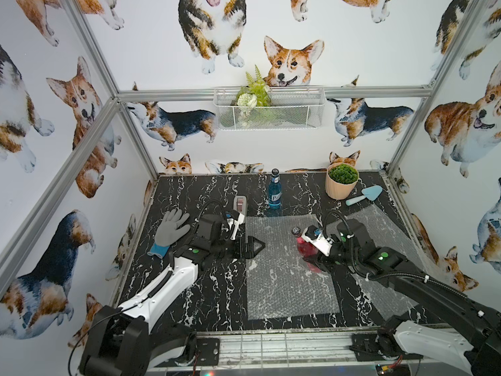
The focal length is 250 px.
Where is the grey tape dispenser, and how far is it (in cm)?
(240, 203), 104.5 cm
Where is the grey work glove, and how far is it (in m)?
(172, 227), 1.031 m
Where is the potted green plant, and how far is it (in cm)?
(342, 178), 106.4 cm
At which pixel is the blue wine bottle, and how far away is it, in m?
(275, 187), 1.008 m
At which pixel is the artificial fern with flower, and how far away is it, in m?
(253, 101), 0.828 m
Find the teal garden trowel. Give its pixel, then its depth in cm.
(372, 193), 115.7 cm
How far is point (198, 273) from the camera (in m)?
0.602
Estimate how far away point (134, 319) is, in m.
0.425
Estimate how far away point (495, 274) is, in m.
0.731
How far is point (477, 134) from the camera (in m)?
0.794
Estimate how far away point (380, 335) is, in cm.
68.3
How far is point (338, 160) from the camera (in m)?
1.242
